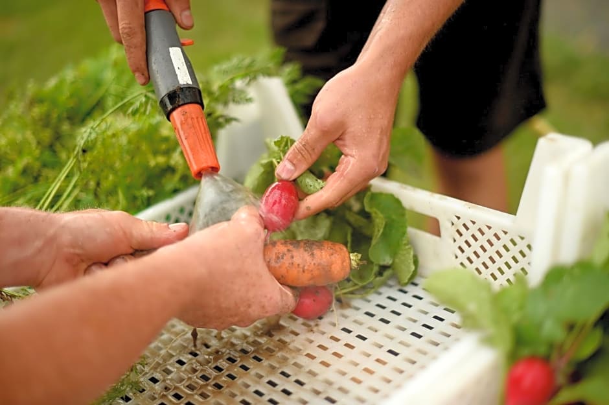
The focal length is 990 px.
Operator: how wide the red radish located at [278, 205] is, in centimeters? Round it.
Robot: 3 cm
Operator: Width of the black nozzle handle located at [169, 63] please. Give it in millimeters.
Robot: 37 mm
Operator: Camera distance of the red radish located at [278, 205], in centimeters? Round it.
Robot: 83 cm
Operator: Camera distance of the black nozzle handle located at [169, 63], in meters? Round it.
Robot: 0.87 m
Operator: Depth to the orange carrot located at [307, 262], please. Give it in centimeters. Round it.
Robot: 83 cm
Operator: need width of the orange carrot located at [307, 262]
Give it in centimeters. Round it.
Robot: 4 cm
